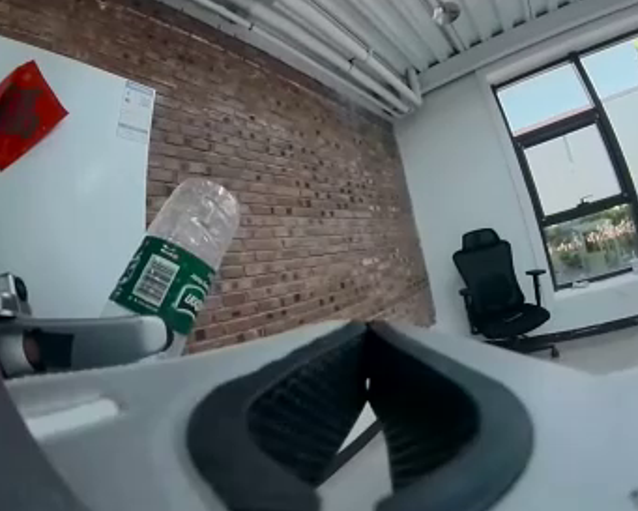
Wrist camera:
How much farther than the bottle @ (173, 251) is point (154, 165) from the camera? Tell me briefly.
0.87 meters.
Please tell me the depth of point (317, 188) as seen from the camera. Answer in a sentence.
The camera is 1.76 meters from point (317, 188).
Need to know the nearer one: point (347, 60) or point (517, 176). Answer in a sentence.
Point (347, 60) sits closer.
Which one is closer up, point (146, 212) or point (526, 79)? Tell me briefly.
Point (146, 212).
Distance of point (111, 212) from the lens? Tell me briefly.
0.46 meters from the camera.
